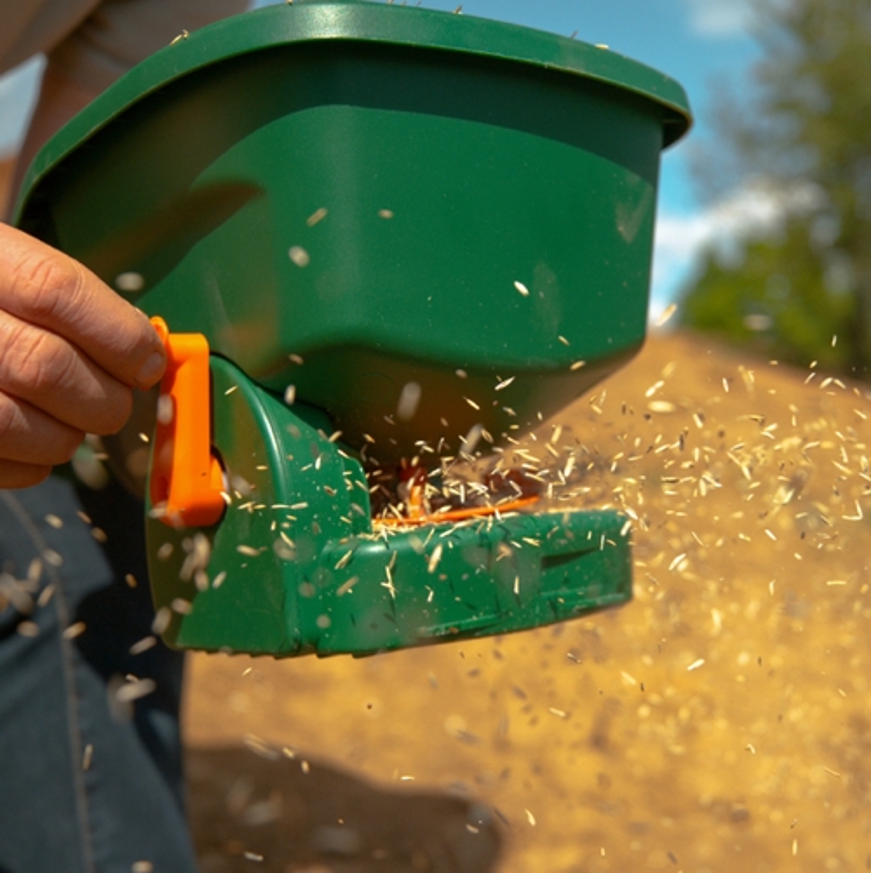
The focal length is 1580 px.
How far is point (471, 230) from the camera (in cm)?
56.6
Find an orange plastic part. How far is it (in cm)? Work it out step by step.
Position in the image: (185, 436)
Edges: (182, 333), (189, 527)
Size in the image = √((189 − 182)² + (527 − 333)²) = 194 px
True size ≈ 7.0 cm
Distance from the camera = focal length × true size / size in the image = 1580 × 7.0 / 194 = 57.0 cm
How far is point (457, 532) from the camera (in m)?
0.573
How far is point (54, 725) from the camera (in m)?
0.720
